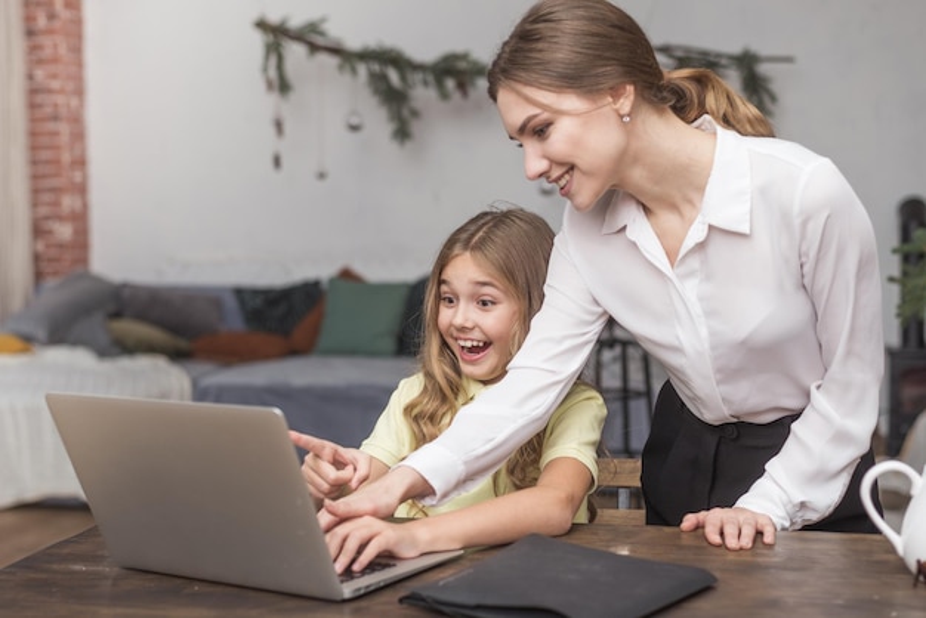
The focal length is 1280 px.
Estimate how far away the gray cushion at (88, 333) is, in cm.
554.7
